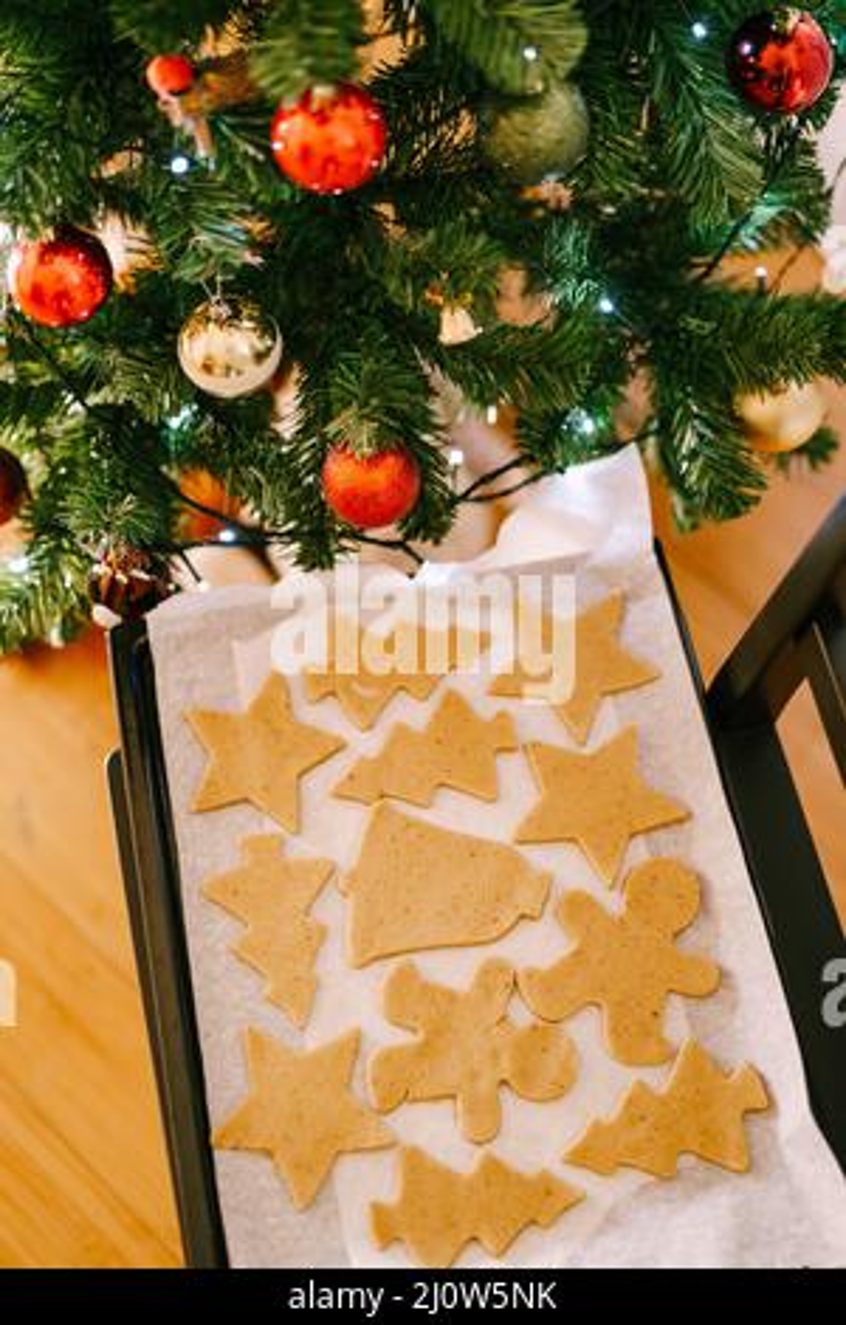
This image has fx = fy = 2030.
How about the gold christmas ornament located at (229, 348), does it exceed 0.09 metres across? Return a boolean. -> False
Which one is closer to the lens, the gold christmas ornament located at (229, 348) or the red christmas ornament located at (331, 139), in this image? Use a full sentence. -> Of the gold christmas ornament located at (229, 348) and the red christmas ornament located at (331, 139), nearest the camera position is the red christmas ornament.
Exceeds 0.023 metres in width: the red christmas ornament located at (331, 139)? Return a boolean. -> True
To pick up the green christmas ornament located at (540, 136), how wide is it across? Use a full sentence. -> The green christmas ornament located at (540, 136) is roughly 0.057 metres across.
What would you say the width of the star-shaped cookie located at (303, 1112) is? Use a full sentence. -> Measured across, the star-shaped cookie located at (303, 1112) comes to 0.089 metres.
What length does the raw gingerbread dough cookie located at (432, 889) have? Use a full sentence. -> At full length, the raw gingerbread dough cookie located at (432, 889) measures close to 0.118 metres.
